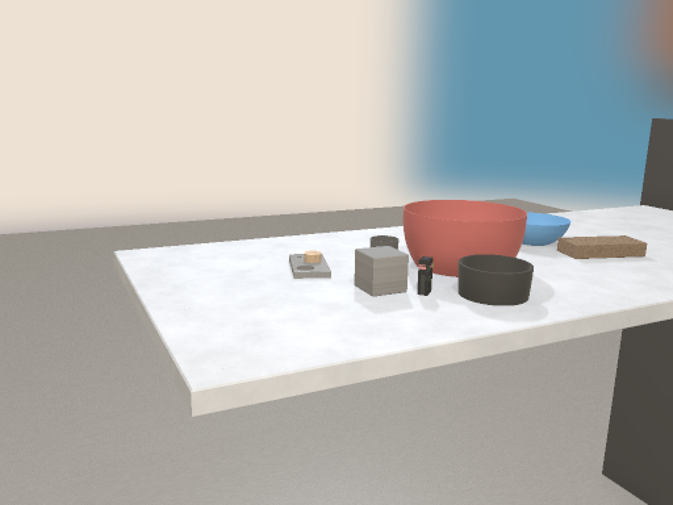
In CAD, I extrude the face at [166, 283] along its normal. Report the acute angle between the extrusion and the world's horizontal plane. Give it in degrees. roughly 90 deg
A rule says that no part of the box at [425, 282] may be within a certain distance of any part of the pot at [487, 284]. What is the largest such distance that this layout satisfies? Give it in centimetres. roughly 4 centimeters
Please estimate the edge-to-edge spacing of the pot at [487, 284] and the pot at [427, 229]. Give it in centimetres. roughly 1 centimeter
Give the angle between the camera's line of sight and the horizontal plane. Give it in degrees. roughly 14 deg
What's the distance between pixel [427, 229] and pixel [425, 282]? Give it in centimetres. roughly 11 centimeters
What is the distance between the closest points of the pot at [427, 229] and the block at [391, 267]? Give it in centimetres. roughly 7 centimeters
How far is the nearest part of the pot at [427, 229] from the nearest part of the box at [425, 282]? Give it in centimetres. roughly 7 centimeters
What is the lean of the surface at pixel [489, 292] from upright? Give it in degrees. roughly 4 deg
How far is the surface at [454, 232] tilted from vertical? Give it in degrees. roughly 2 deg
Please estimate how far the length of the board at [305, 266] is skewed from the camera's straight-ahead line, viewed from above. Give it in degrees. roughly 9 deg
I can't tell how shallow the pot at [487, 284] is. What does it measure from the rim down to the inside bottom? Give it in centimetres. roughly 4 centimeters
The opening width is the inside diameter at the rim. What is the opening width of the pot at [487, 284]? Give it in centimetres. roughly 10 centimeters
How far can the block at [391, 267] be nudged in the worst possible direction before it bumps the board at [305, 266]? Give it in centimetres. roughly 5 centimeters
